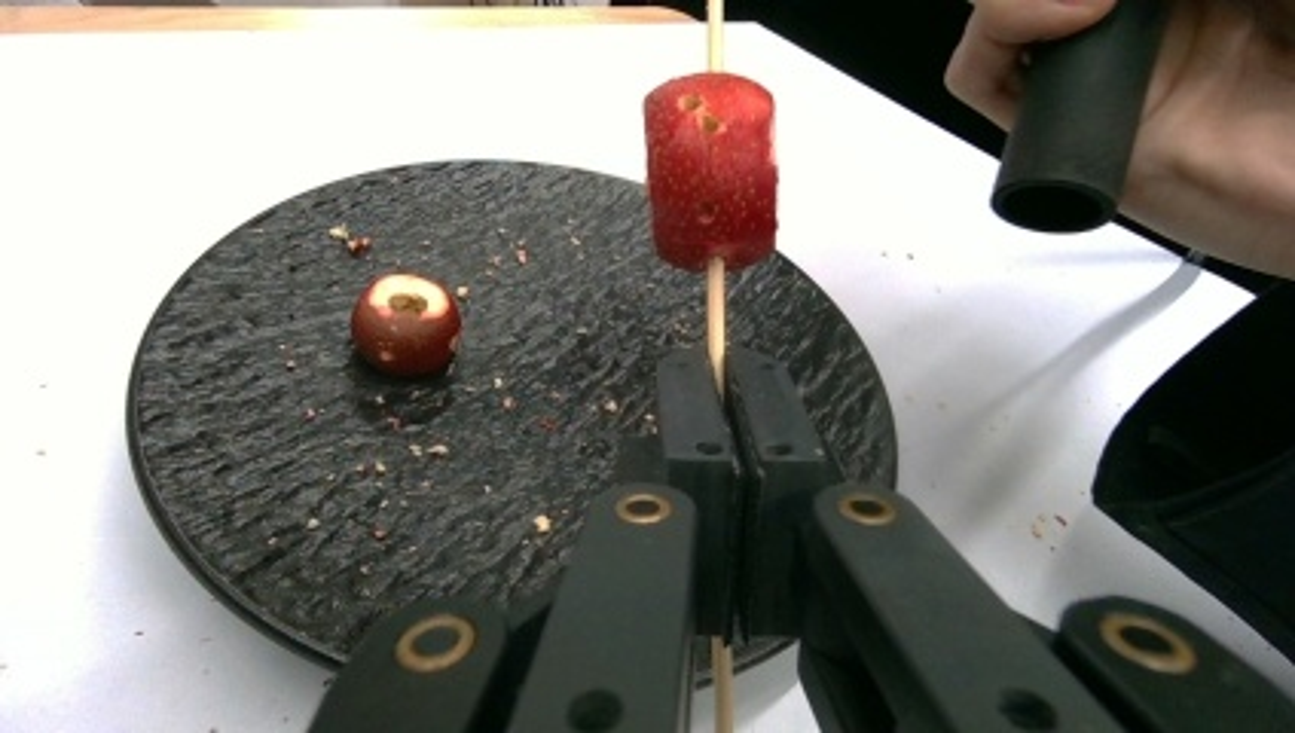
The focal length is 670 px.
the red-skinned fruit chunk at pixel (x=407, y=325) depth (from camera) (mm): 182
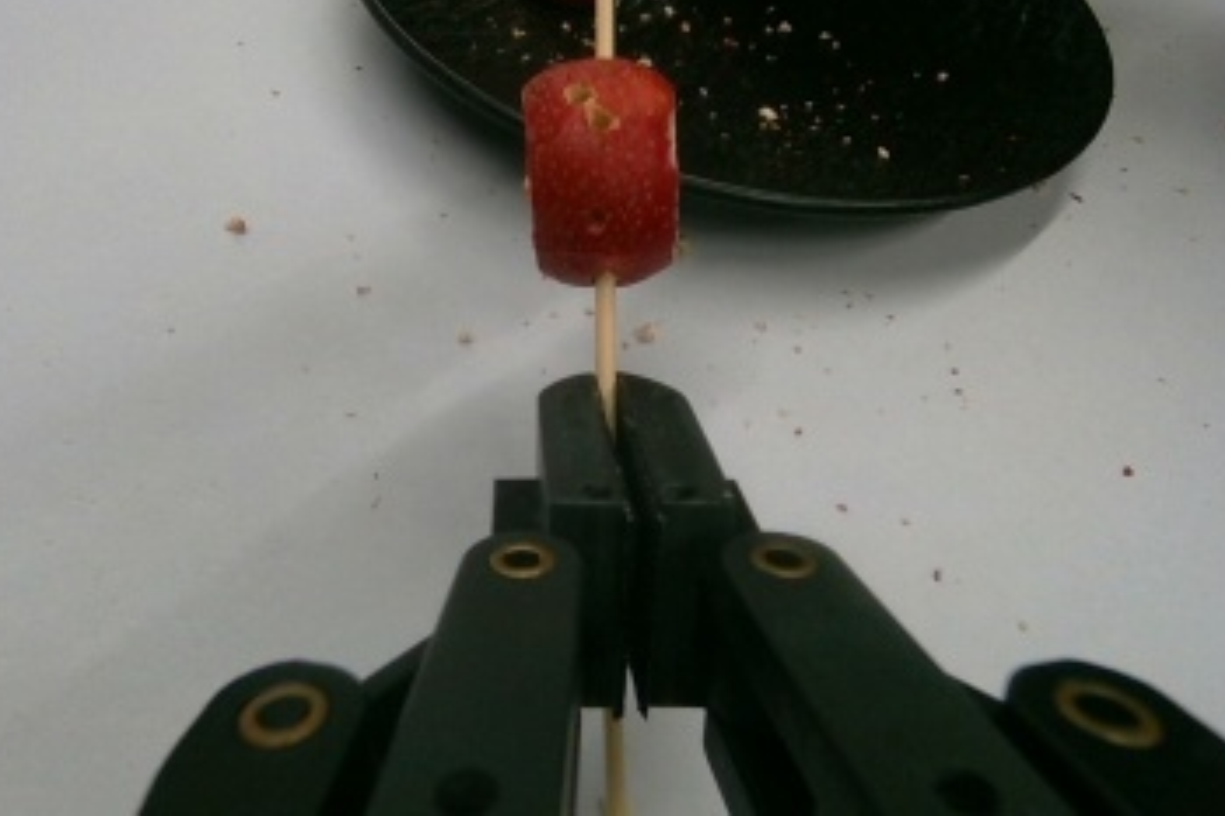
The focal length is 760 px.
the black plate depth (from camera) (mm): 200
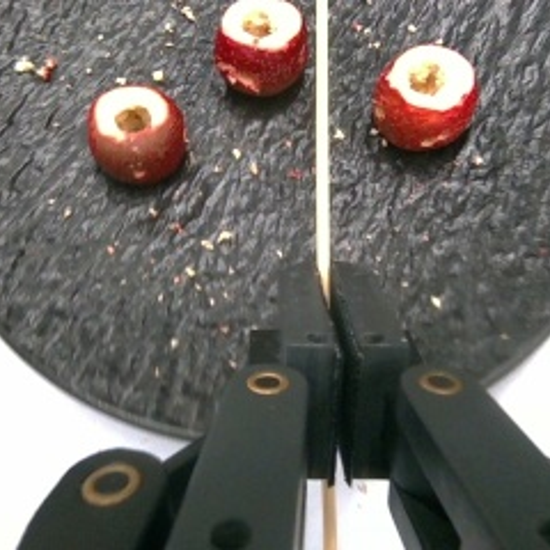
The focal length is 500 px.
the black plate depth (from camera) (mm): 143
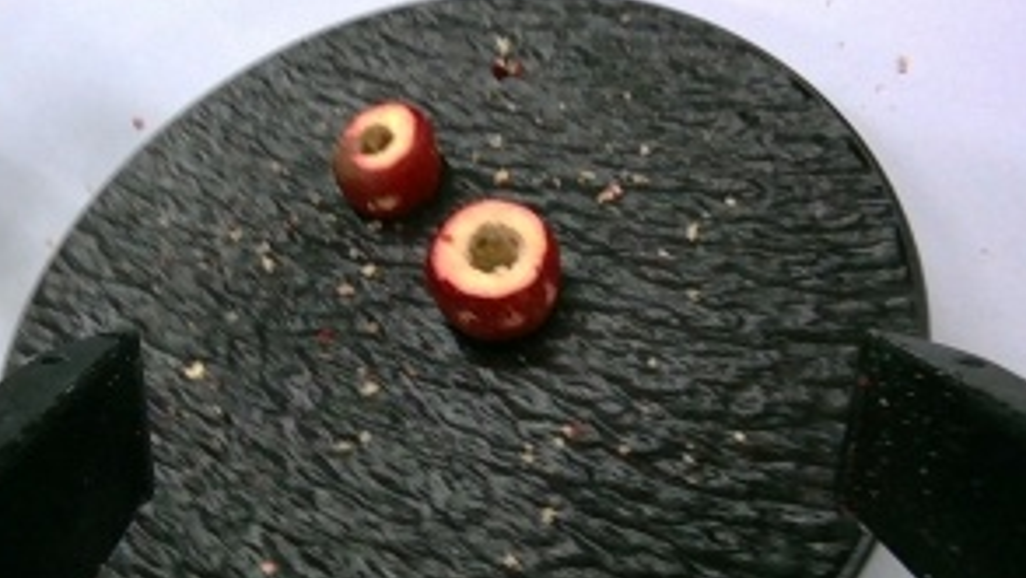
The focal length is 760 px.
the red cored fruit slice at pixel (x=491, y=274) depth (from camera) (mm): 162
